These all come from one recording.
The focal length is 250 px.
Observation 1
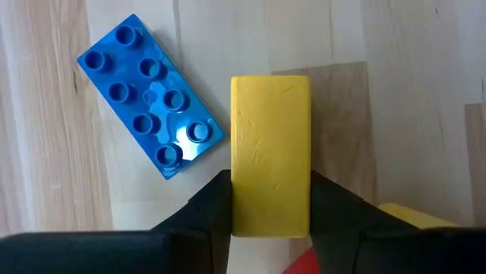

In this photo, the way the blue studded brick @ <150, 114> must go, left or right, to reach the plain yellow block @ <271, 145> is right.
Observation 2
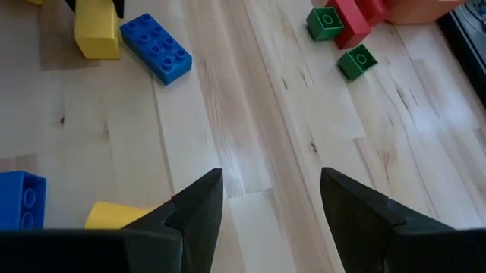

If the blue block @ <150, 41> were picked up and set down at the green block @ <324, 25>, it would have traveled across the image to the right.
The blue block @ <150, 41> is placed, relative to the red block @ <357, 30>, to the left in this shot.
